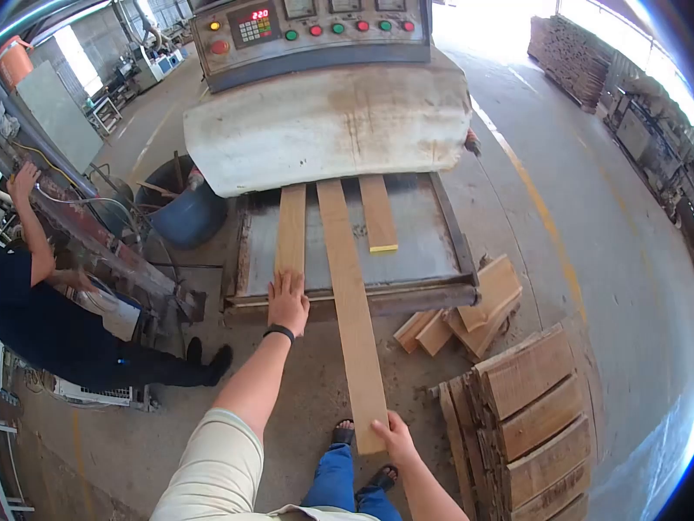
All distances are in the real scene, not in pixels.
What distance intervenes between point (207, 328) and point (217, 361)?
27.8 cm

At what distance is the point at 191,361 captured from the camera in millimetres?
1329

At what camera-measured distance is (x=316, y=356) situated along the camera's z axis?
4.443 feet

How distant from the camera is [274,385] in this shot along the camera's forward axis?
0.454m

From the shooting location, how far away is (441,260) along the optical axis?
69.2 cm

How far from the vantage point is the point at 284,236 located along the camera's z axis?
73.6cm

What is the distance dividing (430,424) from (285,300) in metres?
1.161

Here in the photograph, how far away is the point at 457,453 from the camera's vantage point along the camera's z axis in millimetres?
988

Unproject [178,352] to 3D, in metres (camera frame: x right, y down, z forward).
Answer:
(-1.069, 0.583, 1.383)

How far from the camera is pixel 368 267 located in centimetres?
69.9

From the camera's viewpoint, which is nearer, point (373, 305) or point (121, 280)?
point (373, 305)

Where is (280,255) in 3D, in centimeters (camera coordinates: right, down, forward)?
(-17.6, -1.4, 70.1)

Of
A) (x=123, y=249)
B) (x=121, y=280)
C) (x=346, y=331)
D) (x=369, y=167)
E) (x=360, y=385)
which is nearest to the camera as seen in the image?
(x=360, y=385)

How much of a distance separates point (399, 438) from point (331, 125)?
2.334 feet

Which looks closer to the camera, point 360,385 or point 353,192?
point 360,385

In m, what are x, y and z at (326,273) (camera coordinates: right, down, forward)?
(-0.055, 0.034, 0.698)

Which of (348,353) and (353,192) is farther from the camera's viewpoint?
(353,192)

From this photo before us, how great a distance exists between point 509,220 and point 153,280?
2389 millimetres

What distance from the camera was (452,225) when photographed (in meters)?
0.730

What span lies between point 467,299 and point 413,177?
1.384 feet

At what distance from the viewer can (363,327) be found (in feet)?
1.980

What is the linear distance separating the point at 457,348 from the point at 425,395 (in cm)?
38.9

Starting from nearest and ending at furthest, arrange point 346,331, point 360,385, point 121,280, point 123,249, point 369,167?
1. point 360,385
2. point 346,331
3. point 369,167
4. point 123,249
5. point 121,280
